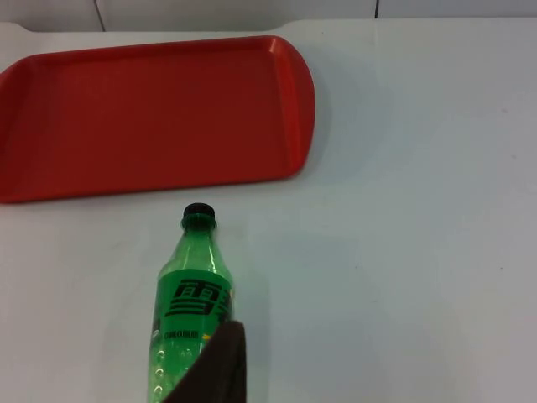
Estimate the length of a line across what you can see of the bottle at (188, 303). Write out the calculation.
True span ≈ 5.8 cm
Edge pixels: (155, 300), (232, 309)
Span in pixels = sqrt((232 - 155)^2 + (309 - 300)^2) = 78 px
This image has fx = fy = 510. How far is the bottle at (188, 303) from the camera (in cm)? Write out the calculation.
Depth = focal length * true span / span in pixels = 510 * 5.8 / 78 = 37.9 cm
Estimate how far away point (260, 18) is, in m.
0.731
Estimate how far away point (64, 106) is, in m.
0.620
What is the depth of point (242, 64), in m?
0.659
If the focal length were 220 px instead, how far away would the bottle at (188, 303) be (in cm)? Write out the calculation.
Depth = focal length * true span / span in pixels = 220 * 5.8 / 78 = 16.4 cm
